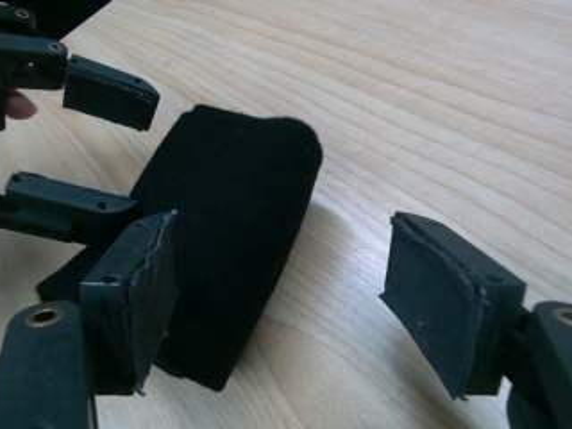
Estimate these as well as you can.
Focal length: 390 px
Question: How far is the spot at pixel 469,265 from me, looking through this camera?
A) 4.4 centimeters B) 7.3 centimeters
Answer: B) 7.3 centimeters

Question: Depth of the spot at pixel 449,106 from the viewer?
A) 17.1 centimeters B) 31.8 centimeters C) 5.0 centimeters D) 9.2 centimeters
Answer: A) 17.1 centimeters

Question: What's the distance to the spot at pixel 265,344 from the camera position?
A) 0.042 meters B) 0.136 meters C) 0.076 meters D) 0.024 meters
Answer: B) 0.136 meters

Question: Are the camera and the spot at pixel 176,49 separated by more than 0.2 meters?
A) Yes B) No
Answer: A) Yes

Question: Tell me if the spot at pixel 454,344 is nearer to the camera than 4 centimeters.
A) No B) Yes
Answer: A) No

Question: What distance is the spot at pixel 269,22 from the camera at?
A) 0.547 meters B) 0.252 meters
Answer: B) 0.252 meters

